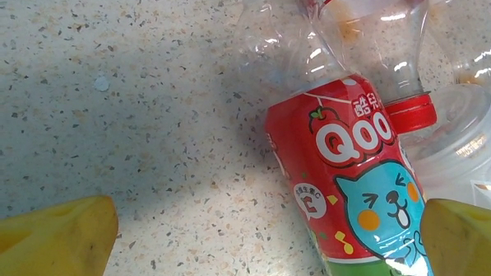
Question: If the camera panned right, would the red cap at (414, 114)'s distance from the centre of the view grow?
Answer: no

Question: In the picture, is moving to the bottle at (346, 168) from the centre a move away from or towards the right edge?
Answer: towards

